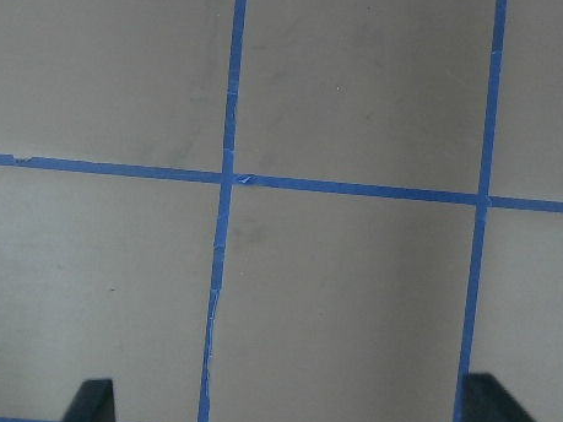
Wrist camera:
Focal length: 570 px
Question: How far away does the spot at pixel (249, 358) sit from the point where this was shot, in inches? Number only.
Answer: 20.8

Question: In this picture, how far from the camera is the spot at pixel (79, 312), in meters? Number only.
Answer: 0.506

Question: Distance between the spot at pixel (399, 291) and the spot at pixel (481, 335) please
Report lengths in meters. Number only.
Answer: 0.089

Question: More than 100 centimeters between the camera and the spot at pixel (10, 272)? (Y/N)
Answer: N

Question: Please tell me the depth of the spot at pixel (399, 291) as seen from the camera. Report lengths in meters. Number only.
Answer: 0.538

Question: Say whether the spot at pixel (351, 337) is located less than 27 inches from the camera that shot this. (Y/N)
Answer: Y

